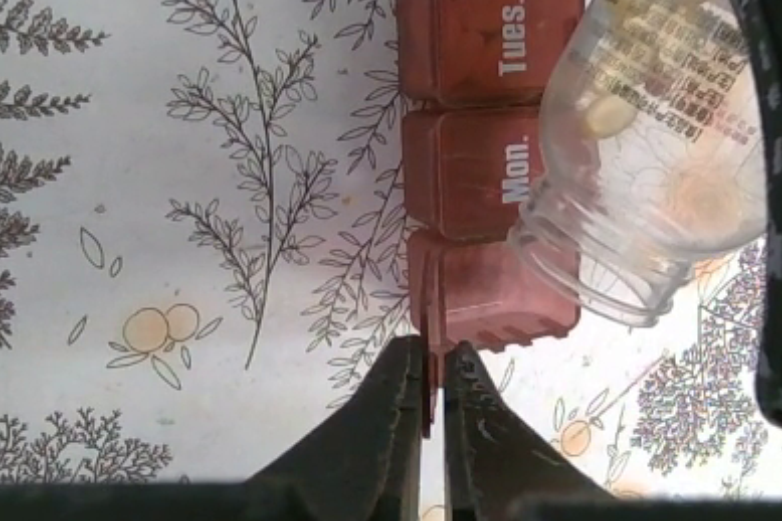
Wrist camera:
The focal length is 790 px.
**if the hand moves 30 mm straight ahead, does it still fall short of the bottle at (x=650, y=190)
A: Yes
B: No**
B

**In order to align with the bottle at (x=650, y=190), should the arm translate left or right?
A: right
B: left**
A

